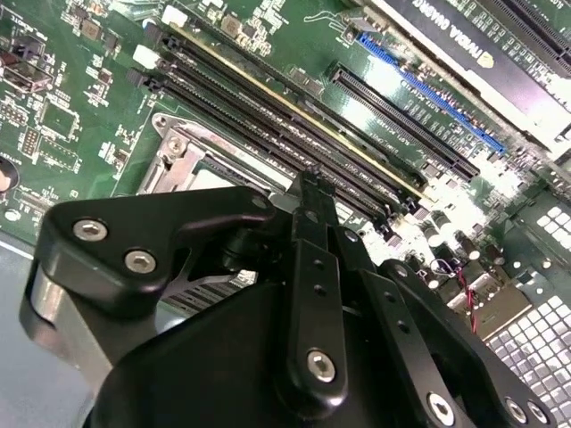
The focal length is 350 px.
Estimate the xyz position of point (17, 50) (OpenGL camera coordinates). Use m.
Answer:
(-0.119, 0.072, -0.156)

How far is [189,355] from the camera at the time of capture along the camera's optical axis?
6.3cm

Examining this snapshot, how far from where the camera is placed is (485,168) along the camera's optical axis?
0.186 m

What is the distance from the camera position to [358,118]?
17.5 centimetres

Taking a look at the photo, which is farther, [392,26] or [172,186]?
[172,186]

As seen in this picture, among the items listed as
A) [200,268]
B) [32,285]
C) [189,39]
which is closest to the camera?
[32,285]

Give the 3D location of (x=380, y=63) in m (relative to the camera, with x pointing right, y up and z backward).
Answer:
(0.045, 0.068, -0.162)

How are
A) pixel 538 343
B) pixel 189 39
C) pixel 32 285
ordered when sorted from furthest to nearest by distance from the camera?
pixel 538 343
pixel 189 39
pixel 32 285

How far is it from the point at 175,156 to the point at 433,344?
14.6 cm

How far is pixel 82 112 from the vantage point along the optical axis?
178 millimetres

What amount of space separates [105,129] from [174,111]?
0.127 feet

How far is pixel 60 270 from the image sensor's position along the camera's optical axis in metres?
0.068

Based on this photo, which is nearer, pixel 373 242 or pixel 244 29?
pixel 244 29

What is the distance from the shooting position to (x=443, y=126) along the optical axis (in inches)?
6.91

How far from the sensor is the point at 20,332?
182mm

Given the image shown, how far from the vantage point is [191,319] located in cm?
7.2

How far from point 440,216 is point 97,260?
18.2cm

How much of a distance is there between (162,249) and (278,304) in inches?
1.18

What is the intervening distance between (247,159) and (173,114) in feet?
0.141

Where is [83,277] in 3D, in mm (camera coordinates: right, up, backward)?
(-39, -13, -68)

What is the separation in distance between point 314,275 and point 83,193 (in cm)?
16.8

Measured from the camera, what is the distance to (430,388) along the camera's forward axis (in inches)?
2.72

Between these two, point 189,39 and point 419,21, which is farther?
point 189,39
